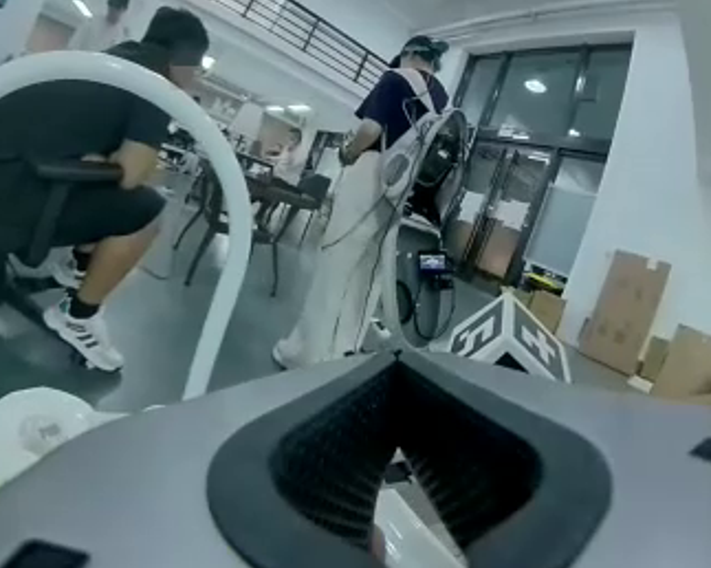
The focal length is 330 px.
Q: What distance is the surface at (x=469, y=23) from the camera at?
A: 4.58 m
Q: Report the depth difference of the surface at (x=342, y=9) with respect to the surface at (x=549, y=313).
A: 1.27 m
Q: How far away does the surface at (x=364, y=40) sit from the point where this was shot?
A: 5.28 m
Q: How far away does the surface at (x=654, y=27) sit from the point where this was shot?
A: 2.52 m
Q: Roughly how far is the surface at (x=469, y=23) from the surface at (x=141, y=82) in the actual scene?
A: 6.73 m
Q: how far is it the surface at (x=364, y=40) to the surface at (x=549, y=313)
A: 5.76 m
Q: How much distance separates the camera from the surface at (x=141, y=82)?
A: 0.13 m
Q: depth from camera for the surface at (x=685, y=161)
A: 2.54 m
